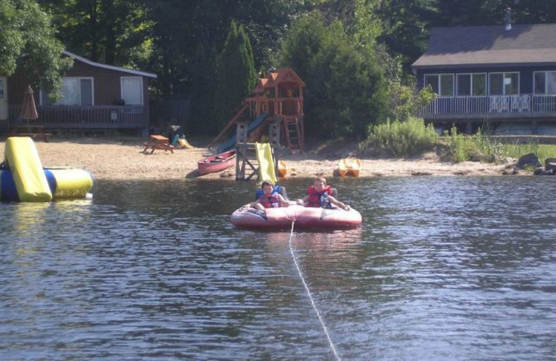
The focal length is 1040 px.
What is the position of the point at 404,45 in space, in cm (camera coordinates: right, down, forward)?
(709, -755, 5831)

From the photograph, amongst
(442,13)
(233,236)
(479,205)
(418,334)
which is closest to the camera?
(418,334)

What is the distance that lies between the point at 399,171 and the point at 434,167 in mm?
1630

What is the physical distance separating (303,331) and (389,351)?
1469mm

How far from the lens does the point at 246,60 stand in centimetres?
4712

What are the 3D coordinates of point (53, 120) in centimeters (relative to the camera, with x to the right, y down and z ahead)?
(-1008, -270, 4694)

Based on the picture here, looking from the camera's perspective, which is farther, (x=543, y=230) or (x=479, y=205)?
(x=479, y=205)

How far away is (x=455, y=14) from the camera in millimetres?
58219

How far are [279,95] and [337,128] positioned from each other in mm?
2800

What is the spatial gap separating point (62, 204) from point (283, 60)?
18.3 metres

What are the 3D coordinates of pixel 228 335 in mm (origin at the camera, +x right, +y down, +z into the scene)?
(-679, 2122, 14258)

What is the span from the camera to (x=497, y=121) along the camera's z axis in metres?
48.4

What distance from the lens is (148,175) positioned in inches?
1491

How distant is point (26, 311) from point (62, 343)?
2107 mm

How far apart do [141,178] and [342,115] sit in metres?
9.45

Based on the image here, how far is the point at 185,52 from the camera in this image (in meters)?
52.2

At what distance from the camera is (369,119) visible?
1711 inches

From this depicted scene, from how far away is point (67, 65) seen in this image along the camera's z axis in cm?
4553

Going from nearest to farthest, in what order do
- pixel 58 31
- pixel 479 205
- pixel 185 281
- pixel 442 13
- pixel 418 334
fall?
pixel 418 334 → pixel 185 281 → pixel 479 205 → pixel 58 31 → pixel 442 13

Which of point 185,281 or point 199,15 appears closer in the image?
point 185,281

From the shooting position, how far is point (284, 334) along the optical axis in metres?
14.3

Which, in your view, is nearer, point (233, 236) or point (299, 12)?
point (233, 236)

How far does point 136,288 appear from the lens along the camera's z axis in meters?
17.5
